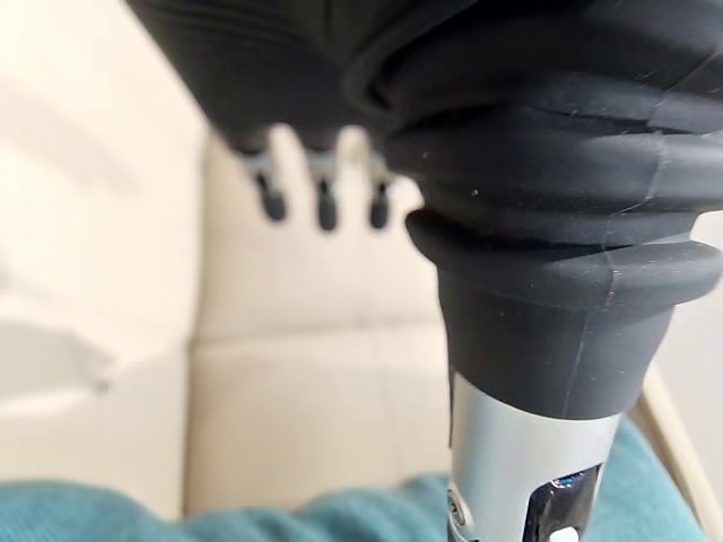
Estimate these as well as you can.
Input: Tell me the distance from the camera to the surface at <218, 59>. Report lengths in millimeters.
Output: 79
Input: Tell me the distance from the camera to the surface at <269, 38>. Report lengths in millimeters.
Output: 74
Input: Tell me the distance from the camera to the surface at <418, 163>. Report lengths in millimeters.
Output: 65
